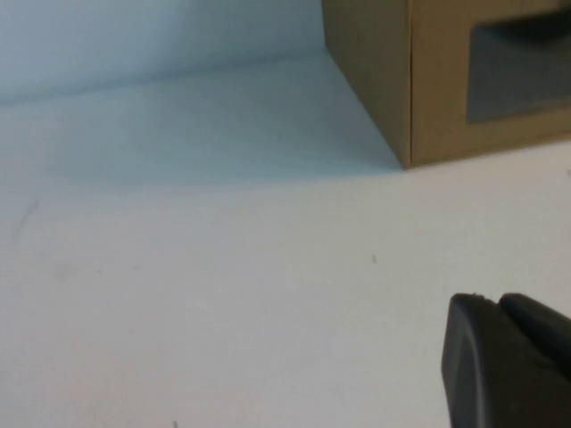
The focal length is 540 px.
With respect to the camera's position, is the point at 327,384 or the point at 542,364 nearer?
the point at 542,364

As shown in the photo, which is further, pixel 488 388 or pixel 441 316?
pixel 441 316

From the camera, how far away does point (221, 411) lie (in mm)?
271

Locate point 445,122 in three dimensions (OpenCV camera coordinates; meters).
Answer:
(0.118, -0.070, 0.385)

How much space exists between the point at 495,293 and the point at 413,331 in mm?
52

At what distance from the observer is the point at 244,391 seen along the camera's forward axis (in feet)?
0.915

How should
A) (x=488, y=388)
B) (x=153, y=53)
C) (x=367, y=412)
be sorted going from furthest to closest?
1. (x=153, y=53)
2. (x=367, y=412)
3. (x=488, y=388)

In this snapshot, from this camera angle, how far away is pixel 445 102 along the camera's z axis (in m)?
0.375

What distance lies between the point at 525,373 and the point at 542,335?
0.048 feet

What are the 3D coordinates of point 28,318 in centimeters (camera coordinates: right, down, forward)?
(-15.6, 6.1, 33.9)

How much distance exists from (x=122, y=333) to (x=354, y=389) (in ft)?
0.460

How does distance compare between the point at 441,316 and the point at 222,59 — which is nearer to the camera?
the point at 441,316

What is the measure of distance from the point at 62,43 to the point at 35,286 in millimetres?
296

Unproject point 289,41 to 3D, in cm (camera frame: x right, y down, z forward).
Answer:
(1.0, -19.0, 57.2)

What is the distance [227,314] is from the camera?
0.324 meters

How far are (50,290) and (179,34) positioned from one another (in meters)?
0.312

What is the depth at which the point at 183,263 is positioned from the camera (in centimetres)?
36.4

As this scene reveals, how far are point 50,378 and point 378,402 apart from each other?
0.585 ft

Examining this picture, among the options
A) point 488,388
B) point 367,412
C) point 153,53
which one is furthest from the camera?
point 153,53

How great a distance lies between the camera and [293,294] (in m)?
0.330

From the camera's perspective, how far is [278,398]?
10.76 inches

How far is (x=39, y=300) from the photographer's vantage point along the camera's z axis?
351mm

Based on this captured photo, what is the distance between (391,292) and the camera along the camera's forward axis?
1.055ft
